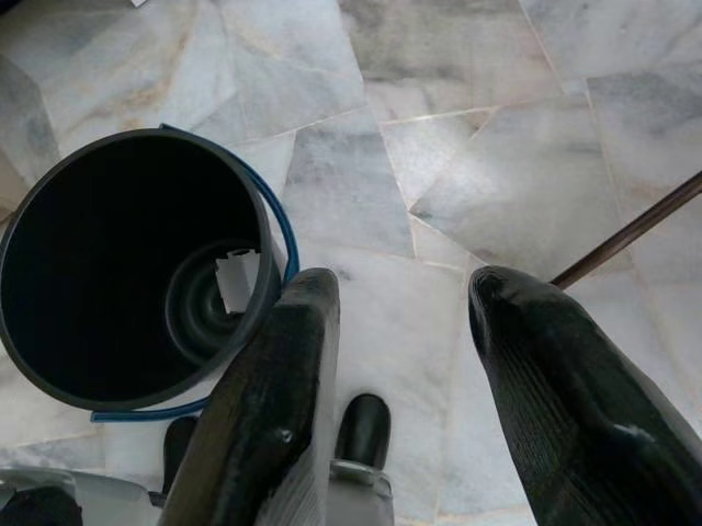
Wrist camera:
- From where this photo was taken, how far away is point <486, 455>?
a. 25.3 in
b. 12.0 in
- a.
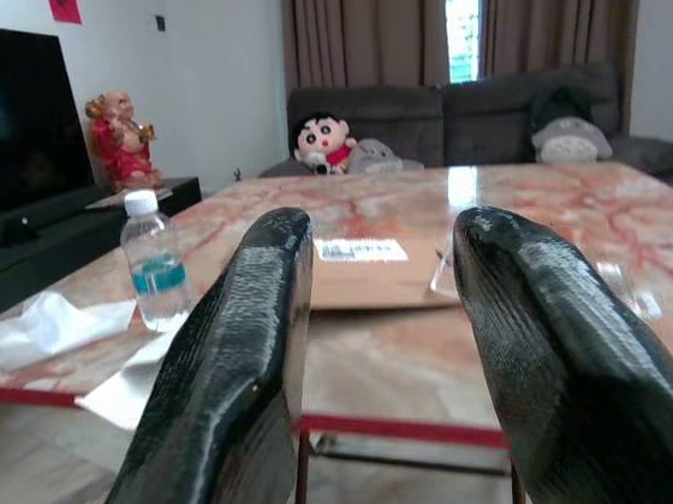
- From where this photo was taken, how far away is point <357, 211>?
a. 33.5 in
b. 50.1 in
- a.
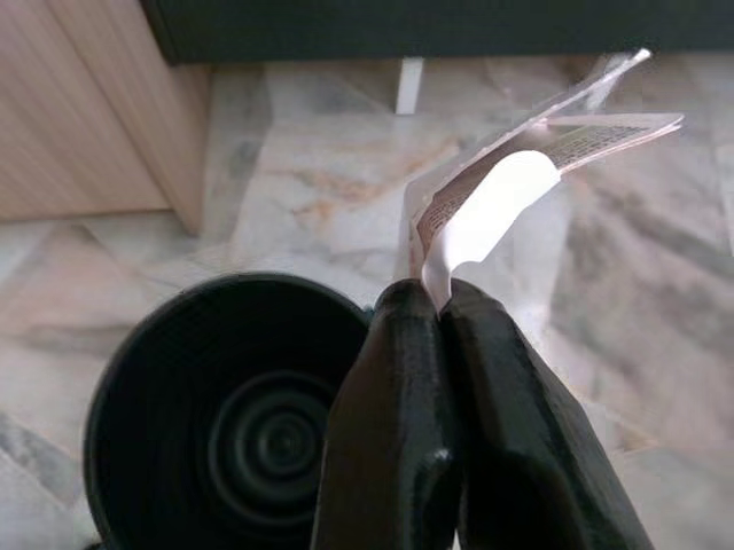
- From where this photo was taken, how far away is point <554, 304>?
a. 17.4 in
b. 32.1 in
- b.
